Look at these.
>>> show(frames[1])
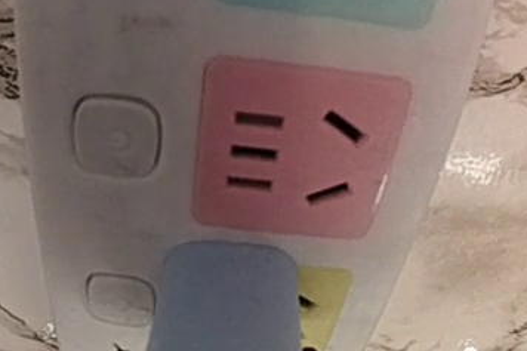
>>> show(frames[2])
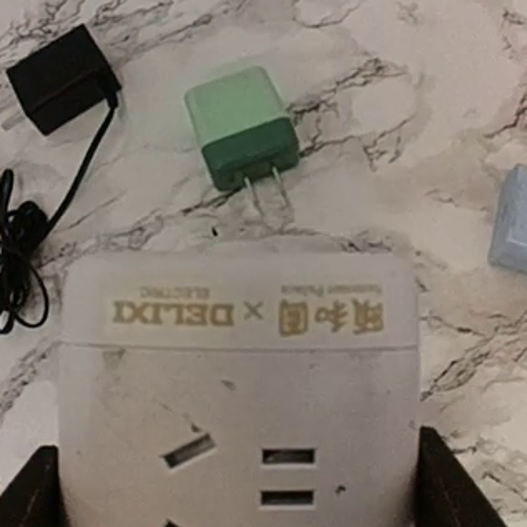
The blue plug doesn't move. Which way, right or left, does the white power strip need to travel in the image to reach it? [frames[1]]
Right.
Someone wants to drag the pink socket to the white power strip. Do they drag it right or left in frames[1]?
Left.
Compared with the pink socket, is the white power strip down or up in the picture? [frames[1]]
Up.
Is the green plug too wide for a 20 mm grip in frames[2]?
Yep.
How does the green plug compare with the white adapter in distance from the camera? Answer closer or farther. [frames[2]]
Farther.
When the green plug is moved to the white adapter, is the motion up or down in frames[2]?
Down.
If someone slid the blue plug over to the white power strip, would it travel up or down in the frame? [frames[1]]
Up.
